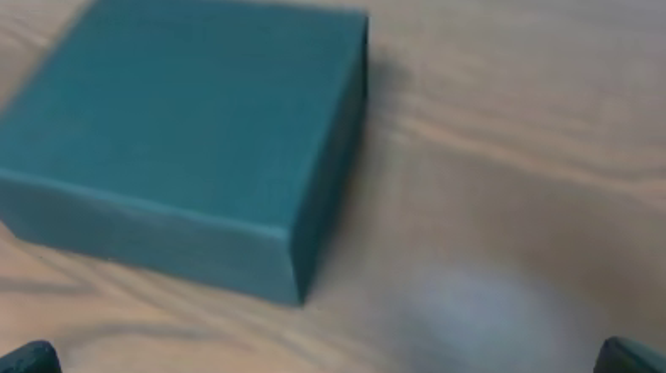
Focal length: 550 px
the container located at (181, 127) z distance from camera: 12.1 inches
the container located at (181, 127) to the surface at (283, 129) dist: 2.3 inches
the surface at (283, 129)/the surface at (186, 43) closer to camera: the surface at (283, 129)
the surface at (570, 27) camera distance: 18.7 inches
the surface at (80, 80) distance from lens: 13.2 inches
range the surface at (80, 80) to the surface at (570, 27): 15.5 inches
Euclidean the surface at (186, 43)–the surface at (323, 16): 3.6 inches
